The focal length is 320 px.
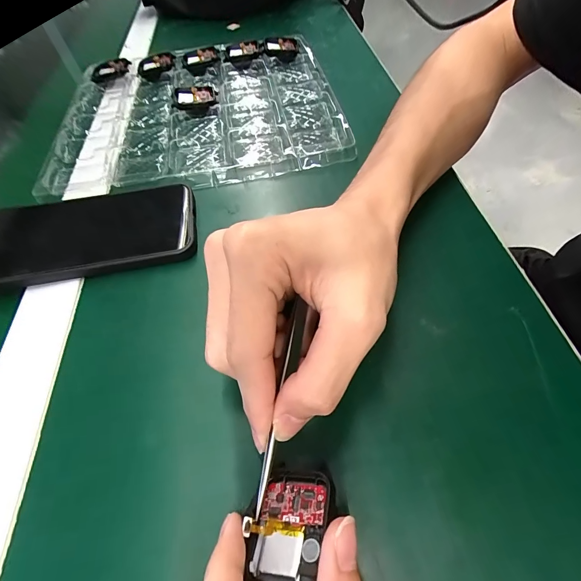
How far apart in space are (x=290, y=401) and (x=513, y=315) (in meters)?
0.15

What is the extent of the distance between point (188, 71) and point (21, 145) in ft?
2.10

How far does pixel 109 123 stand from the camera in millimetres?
334

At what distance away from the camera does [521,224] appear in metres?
1.29

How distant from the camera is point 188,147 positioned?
312mm

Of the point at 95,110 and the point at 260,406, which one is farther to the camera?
the point at 95,110

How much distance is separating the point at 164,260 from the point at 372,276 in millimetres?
154

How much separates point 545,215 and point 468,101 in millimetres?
1343

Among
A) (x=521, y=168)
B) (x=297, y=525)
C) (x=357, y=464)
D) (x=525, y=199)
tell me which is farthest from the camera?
(x=521, y=168)

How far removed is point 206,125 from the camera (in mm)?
332

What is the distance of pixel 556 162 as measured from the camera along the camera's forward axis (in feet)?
4.82

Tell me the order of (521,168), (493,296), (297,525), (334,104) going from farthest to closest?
1. (521,168)
2. (334,104)
3. (493,296)
4. (297,525)

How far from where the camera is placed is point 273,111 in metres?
0.34

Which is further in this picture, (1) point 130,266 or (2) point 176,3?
(2) point 176,3

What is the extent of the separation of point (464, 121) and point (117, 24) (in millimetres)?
739

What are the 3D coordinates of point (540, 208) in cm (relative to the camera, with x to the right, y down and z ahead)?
(98.9, -32.5, 128.4)

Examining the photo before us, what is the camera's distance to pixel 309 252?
140mm

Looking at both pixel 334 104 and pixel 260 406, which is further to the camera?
pixel 334 104

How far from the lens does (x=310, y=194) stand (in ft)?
0.96

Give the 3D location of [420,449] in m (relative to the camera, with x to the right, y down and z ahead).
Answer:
(0.065, 0.079, 0.162)

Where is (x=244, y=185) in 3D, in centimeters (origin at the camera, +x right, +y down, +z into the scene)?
(-4.0, -9.2, 28.2)

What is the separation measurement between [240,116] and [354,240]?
26.6 centimetres

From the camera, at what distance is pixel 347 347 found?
134 millimetres
